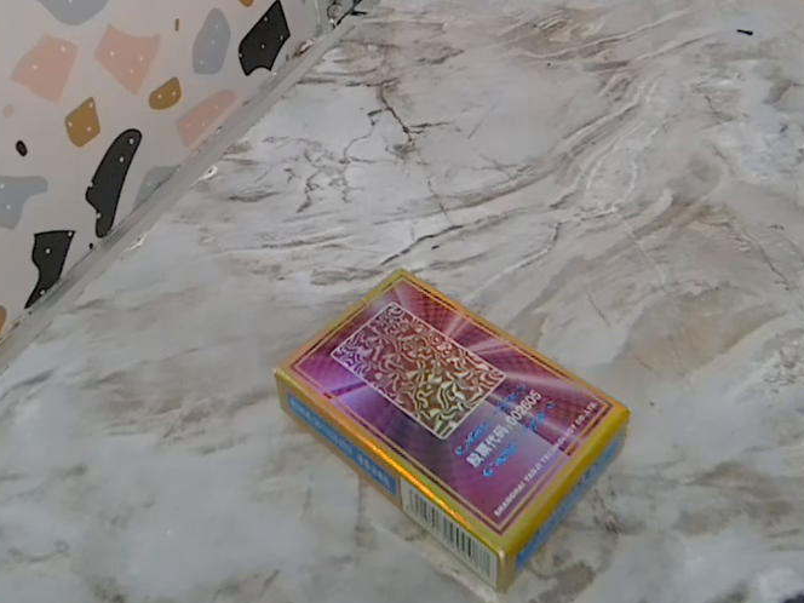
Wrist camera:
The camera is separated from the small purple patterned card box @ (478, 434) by 9.0 inches.
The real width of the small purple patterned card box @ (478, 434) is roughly 2.3 inches.
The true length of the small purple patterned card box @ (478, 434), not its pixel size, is 3.5 inches.
